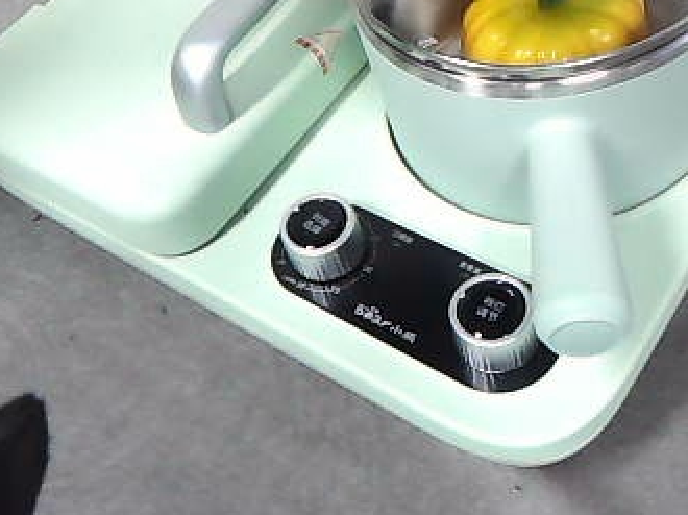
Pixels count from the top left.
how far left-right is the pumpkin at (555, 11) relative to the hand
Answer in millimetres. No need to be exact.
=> 77mm to the right or so.
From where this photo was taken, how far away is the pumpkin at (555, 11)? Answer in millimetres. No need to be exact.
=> It's 398mm away.
